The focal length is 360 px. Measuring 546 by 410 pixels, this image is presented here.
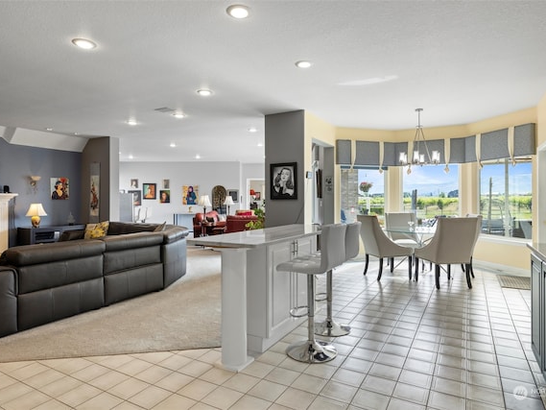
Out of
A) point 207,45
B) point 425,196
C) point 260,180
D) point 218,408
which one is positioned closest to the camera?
point 218,408

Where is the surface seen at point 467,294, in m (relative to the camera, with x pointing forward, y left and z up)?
(4.63, -2.54, -1.16)

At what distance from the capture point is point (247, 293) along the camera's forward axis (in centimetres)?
291

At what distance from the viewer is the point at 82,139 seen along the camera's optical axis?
8.34 meters

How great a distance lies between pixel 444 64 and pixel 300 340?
3113 millimetres

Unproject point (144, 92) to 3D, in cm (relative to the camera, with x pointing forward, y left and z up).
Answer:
(467, 167, 146)

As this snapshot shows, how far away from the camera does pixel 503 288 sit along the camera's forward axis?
4.84 meters

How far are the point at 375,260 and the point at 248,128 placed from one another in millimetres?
3699

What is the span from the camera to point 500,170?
6.45 meters

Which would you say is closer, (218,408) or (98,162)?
(218,408)

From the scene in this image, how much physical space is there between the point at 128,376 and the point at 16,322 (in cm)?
155

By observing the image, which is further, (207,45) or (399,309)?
(399,309)

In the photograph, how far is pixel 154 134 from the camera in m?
7.93

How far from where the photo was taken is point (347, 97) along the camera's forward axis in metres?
4.90

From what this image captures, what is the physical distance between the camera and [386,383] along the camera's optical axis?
7.87ft

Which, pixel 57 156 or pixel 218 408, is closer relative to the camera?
pixel 218 408

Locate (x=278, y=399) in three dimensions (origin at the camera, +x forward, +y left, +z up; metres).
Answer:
(2.21, -0.04, -1.20)

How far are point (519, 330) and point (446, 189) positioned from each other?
14.6 feet

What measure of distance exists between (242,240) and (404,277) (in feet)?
12.5

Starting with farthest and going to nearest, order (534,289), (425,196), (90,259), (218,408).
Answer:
(425,196) → (90,259) → (534,289) → (218,408)

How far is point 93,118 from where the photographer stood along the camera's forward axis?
6.22 metres

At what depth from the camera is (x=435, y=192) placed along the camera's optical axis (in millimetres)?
7396

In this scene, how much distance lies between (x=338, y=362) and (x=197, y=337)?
1.29 meters
